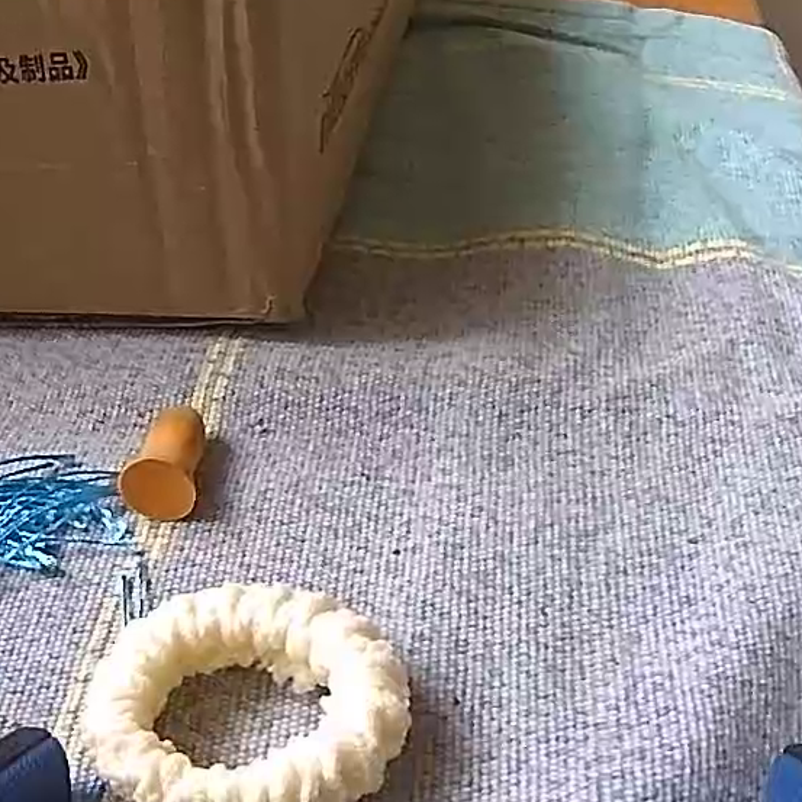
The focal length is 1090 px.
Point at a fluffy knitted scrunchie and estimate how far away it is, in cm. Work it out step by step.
Position in the image: (300, 638)
Endpoints: (81, 714), (409, 714)
Apparent span = 409 − 81 = 328 px
Physical span ≈ 4.7 cm
Depth = focal length × physical span ÷ apparent span = 1090 × 4.7 ÷ 328 = 15.6 cm
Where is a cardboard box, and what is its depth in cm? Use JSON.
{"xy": [123, 121], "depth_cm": 18.5}
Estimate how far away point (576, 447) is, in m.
0.200
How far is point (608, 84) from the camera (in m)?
0.321
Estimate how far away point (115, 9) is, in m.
0.169
